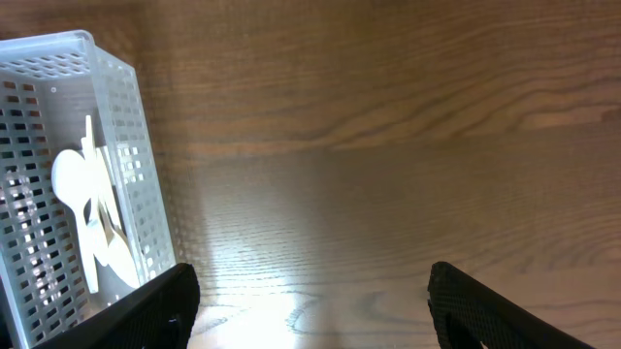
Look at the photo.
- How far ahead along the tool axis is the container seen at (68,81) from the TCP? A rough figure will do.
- 0.28 m
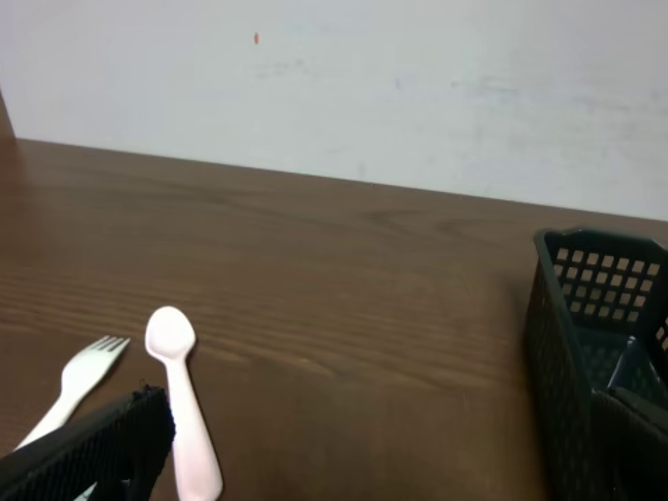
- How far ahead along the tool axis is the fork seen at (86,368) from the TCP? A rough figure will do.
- 0.16 m
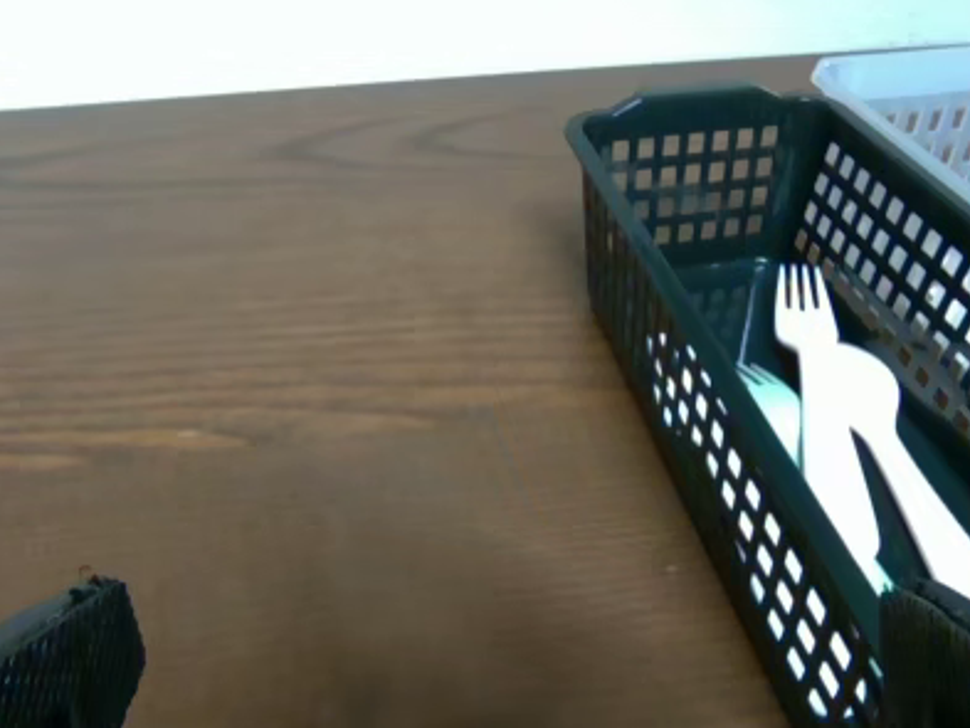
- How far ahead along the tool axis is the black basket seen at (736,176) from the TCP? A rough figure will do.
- 0.31 m
